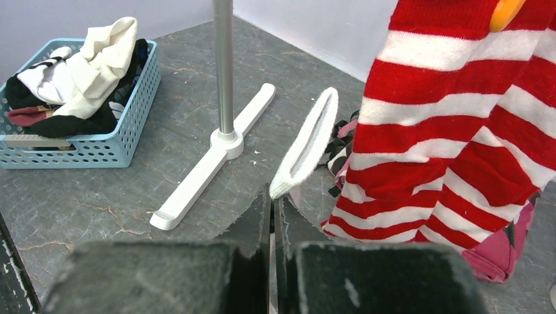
Q: Checking: how far is the spot at pixel (121, 48) from my camera right now?
A: 18.2 in
Q: Checking: how far is the spot at pixel (341, 87) from my camera right now?
A: 26.0 in
Q: Checking: how far is the spot at pixel (192, 84) from my camera right now?
A: 24.9 in
Q: Checking: how far is the spot at pixel (209, 207) from my camera right now?
A: 16.8 in
